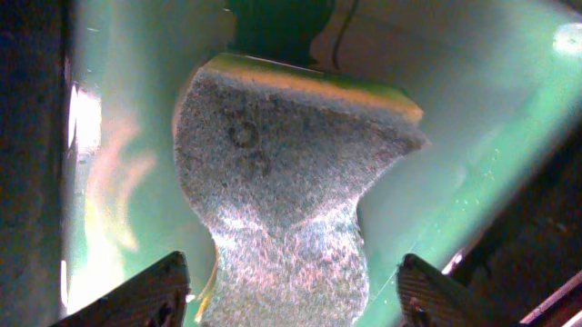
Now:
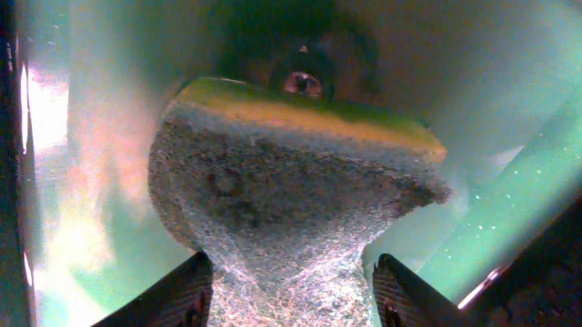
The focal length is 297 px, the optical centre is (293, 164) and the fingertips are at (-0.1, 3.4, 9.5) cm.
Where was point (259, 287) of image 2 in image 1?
[269, 235]
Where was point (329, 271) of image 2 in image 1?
[328, 223]
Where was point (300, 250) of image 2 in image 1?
[303, 196]
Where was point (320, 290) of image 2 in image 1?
[321, 242]
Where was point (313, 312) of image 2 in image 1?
[315, 262]
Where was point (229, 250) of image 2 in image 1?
[243, 200]
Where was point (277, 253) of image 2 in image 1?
[285, 198]
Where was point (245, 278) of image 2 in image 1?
[256, 228]
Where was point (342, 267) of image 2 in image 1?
[339, 220]
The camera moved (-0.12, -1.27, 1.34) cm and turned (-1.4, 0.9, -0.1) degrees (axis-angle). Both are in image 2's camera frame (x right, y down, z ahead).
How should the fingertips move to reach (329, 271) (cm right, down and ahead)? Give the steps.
Same point in image 1: (328, 223)
Lens distortion: small
Corrected for the turn = (328, 223) rotated by (1.4, -0.9, 0.1) degrees = (323, 215)
Shift in y = 215 - 271 = -56 px
Pixels from centre = 215 - 164 = 51 px
Depth = (focal length * move down - pixels from centre * move ahead) / shift = (297 * (-1.27) - 51 * 1.34) / (-56) = (-377.19 - 68.34) / (-56) = -445.53 / (-56) = 8.0 cm
Right of the camera = (x - centre x) * depth / focal length = (329 - 293) * 8.0 / 297 = 1.0 cm
Down from the camera = (y - centre y) * depth / focal length = (271 - 164) * 8.0 / 297 = 2.9 cm
From the fingertips = (right, down, depth) - fingertips = (1.0, 2.9, 8.0) - (-0.1, 3.4, 9.5) = (1.1, -0.5, -1.5) cm
If I closed now, would that point be between the fingertips? maybe
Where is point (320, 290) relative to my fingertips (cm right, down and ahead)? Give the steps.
Same point in image 1: (321, 242)
Lens distortion: small
Corrected for the turn = (321, 242) rotated by (1.4, -0.9, 0.1) degrees = (316, 234)
Shift in y = 234 - 290 = -56 px
Pixels from centre = 234 - 164 = 70 px
Depth = (focal length * move down - pixels from centre * move ahead) / shift = (297 * (-1.27) - 70 * 1.34) / (-56) = (-377.19 - 93.8) / (-56) = -470.99 / (-56) = 8.4 cm
Right of the camera = (x - centre x) * depth / focal length = (320 - 293) * 8.4 / 297 = 0.8 cm
Down from the camera = (y - centre y) * depth / focal length = (290 - 164) * 8.4 / 297 = 3.6 cm
From the fingertips = (right, down, depth) - fingertips = (0.8, 3.6, 8.4) - (-0.1, 3.4, 9.5) = (0.9, 0.2, -1.1) cm
If I closed now, would that point be between the fingertips? yes
